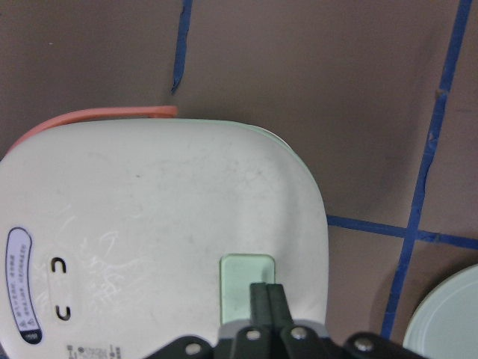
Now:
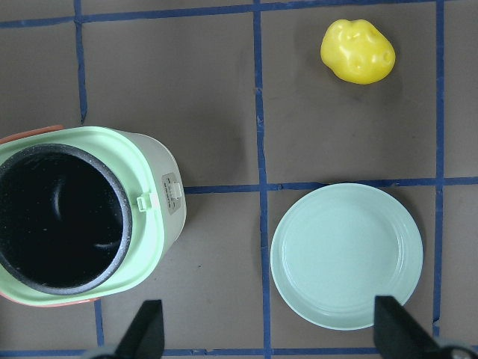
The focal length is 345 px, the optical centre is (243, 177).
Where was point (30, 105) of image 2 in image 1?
[105, 53]
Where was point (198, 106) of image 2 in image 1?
[345, 100]
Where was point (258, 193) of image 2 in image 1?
[401, 240]
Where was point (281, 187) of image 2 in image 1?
[438, 239]
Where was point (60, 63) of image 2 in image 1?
[156, 0]
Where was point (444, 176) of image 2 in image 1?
out of view
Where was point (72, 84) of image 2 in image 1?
[168, 33]
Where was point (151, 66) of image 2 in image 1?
[290, 28]
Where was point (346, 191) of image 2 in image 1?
out of view
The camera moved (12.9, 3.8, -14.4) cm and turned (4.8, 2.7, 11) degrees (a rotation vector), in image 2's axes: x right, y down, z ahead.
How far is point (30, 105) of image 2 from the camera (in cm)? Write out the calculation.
Match in image 1: (105, 53)
Lens distortion: small
Without the rotation = (105, 53) rotated by (-4.8, -2.7, -11) degrees = (71, 112)
Shift in x = 71 - 30 = 41 px
Pixels from centre = 71 - 243 = -172 px
Depth = (focal length · move right - pixels from centre · move ahead) / shift = (345 · 12.9 - (-172) · (-14.4)) / 41 = (4450.5 - 2476.8) / 41 = 1973.7 / 41 = 48.1 cm
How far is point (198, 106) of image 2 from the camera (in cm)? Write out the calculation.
Match in image 1: (345, 100)
Lens distortion: small
Without the rotation = (345, 100) rotated by (-4.8, -2.7, -11) degrees = (313, 115)
Shift in x = 313 - 198 = 115 px
Pixels from centre = 313 - 243 = 70 px
Depth = (focal length · move right - pixels from centre · move ahead) / shift = (345 · 12.9 - 70 · (-14.4)) / 115 = (4450.5 - (-1008)) / 115 = 5458.5 / 115 = 47.5 cm
